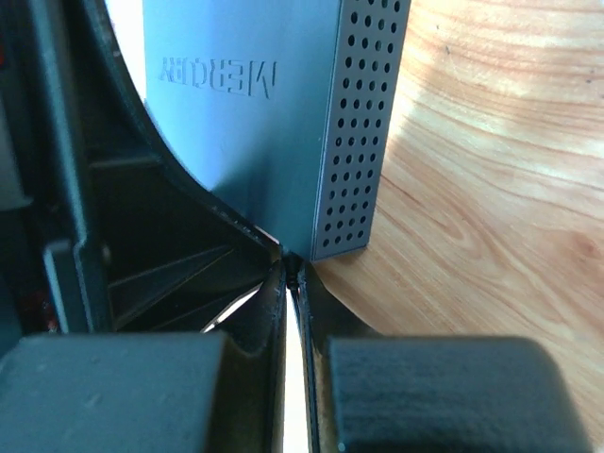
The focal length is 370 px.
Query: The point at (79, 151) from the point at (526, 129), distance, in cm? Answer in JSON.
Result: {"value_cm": 9.2}
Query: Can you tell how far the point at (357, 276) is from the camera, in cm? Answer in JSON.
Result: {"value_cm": 12.7}
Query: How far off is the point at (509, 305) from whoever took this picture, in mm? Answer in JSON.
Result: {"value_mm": 87}
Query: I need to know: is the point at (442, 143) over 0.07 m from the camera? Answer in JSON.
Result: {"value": true}
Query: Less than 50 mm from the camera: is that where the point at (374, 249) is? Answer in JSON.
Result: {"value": false}
